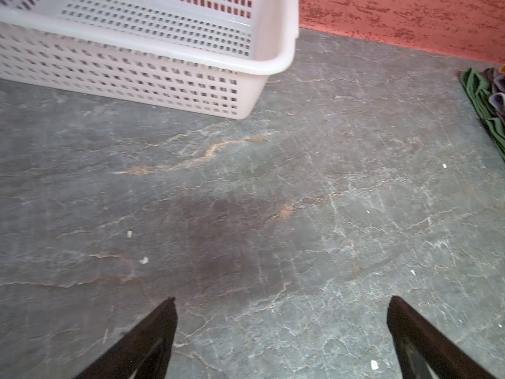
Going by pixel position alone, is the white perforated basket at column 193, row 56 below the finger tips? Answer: no
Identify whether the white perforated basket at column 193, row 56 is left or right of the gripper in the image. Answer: left
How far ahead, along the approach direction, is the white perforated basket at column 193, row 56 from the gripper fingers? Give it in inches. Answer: about 5.2 in
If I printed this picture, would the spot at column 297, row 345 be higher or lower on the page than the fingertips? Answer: lower
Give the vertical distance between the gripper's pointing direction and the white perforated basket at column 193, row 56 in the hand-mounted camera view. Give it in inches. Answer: up by 3.9 in
